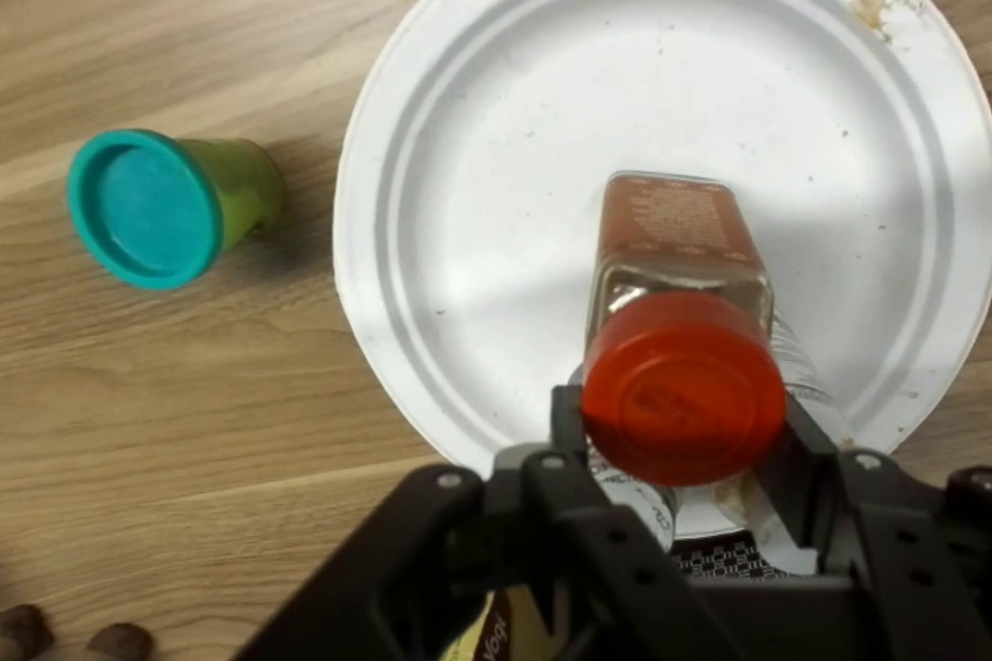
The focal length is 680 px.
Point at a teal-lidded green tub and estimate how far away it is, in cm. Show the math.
Pixel: (151, 208)
Opposite edges: (166, 290), (181, 139)
Span in the image = sqrt((181 - 166)^2 + (290 - 139)^2) = 152 px
True span ≈ 4.9 cm
Depth = focal length * true span / span in the image = 680 * 4.9 / 152 = 21.9 cm
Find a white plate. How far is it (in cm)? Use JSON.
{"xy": [508, 186], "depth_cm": 24.4}
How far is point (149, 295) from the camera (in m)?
0.291
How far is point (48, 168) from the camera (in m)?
0.278
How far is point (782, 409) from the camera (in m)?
0.143
